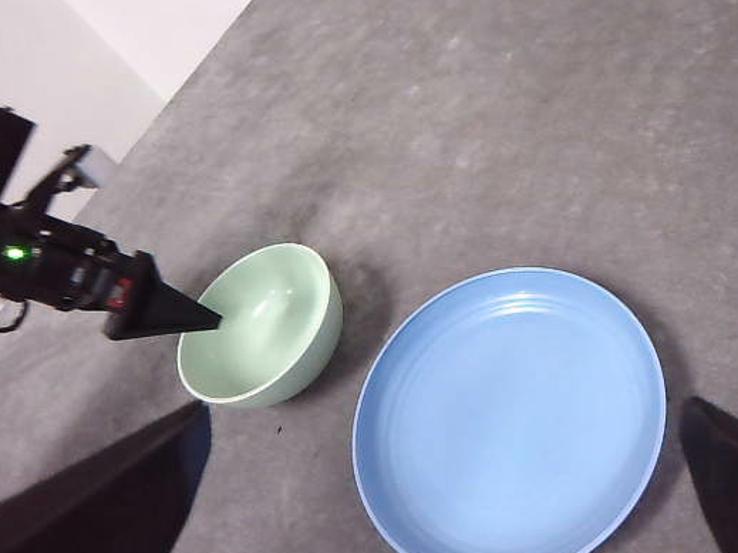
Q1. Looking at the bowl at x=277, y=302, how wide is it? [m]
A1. Just about 0.134m.

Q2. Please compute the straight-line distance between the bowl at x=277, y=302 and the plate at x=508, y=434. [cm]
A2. Estimated: 25.1cm.

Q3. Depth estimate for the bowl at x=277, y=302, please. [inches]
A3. 21.8in, roughly.

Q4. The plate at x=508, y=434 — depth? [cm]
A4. I'd say 40.0cm.

